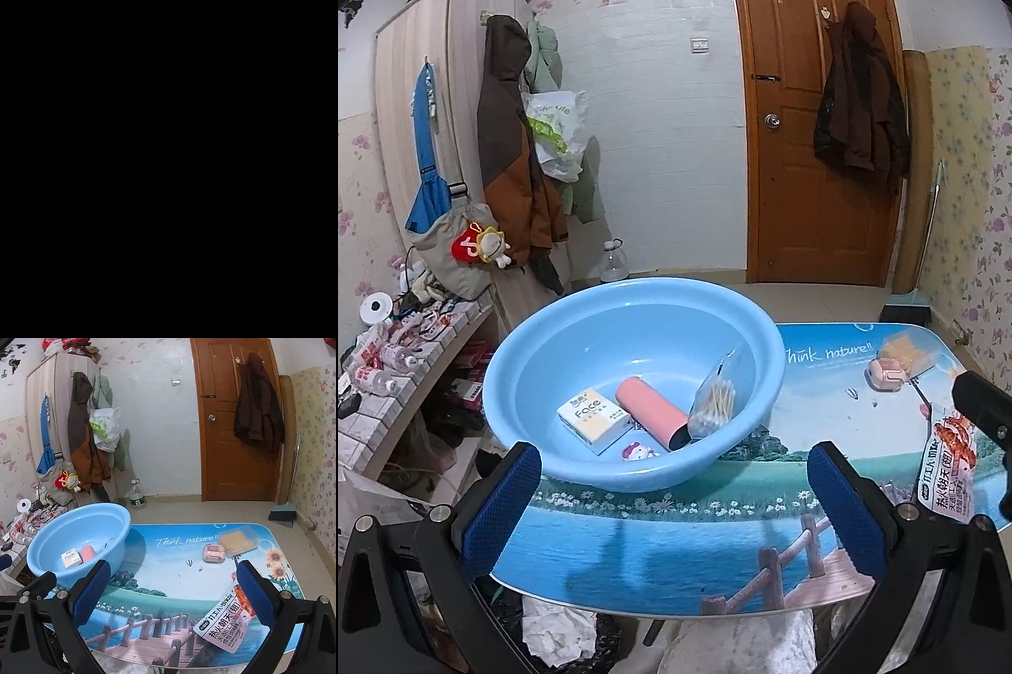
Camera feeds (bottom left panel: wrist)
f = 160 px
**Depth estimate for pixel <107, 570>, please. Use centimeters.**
10.1 centimeters

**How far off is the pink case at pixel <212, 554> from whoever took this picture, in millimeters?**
296 millimeters

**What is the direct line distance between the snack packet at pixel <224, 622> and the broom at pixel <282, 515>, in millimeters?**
1422 millimeters

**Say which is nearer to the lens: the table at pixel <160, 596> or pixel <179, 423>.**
the table at pixel <160, 596>

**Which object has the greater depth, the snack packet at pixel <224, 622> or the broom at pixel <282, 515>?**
the broom

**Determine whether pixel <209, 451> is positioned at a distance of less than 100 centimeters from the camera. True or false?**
false

